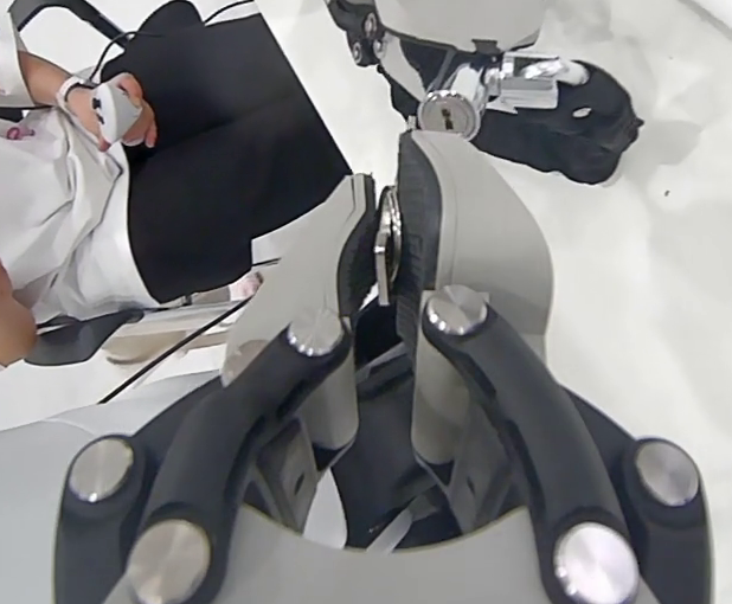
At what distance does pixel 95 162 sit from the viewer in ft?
2.56

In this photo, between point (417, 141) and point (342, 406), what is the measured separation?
56mm

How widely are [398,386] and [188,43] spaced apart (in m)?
0.55

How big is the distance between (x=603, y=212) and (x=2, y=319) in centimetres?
78.8

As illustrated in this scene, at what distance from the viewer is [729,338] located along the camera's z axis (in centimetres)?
26.8

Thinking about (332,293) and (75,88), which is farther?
(75,88)

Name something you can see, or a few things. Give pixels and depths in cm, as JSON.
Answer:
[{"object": "key", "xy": [386, 237], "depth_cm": 11.5}]

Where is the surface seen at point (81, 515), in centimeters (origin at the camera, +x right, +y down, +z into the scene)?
(-3.4, 2.5, 7.5)

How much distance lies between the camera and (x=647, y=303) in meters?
0.29

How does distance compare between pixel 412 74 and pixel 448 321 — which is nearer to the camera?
pixel 448 321

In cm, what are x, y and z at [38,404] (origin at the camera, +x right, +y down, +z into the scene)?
(-167.7, 51.0, 309.8)

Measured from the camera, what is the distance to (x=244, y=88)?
28.36 inches

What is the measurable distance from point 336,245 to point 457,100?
84mm

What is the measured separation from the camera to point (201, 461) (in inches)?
2.86

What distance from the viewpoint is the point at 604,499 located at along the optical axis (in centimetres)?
6.8

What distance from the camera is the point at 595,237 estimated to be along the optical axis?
1.000 ft

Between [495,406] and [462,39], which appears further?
[462,39]

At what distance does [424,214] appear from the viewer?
0.10 metres
